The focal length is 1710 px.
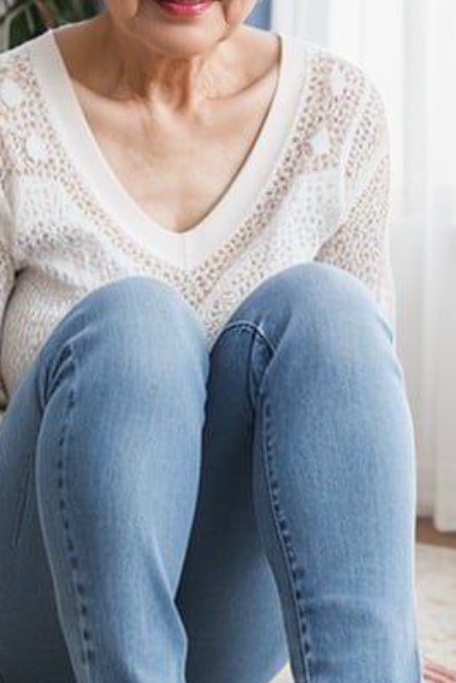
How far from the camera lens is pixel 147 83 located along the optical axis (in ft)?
5.37

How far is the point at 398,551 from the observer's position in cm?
131

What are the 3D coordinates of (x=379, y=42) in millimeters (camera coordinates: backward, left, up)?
(-3081, -273, 540)

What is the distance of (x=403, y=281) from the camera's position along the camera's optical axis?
3.09 m

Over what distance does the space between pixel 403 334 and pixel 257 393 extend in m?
1.75

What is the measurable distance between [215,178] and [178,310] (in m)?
0.31

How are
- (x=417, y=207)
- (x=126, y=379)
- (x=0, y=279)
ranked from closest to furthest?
1. (x=126, y=379)
2. (x=0, y=279)
3. (x=417, y=207)

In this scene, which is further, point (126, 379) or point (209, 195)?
point (209, 195)

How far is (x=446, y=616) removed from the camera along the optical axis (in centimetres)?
229

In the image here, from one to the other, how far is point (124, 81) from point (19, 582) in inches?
19.6

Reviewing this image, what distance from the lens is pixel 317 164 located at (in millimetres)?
1618

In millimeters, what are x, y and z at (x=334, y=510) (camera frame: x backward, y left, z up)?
(-1291, -80, -127)

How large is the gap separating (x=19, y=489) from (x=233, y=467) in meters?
0.18

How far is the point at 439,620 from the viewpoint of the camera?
2.28 m

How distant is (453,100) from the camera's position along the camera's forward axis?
296 cm

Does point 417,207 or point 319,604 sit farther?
point 417,207

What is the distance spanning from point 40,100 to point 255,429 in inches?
16.4

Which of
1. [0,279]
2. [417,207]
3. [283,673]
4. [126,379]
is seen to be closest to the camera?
[126,379]

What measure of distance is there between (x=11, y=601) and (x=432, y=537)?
1.54m

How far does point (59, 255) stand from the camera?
1.54 m

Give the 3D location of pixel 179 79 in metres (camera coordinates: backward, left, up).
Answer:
(-1.65, 0.05, 0.25)

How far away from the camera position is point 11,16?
3.43m

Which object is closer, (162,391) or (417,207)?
(162,391)
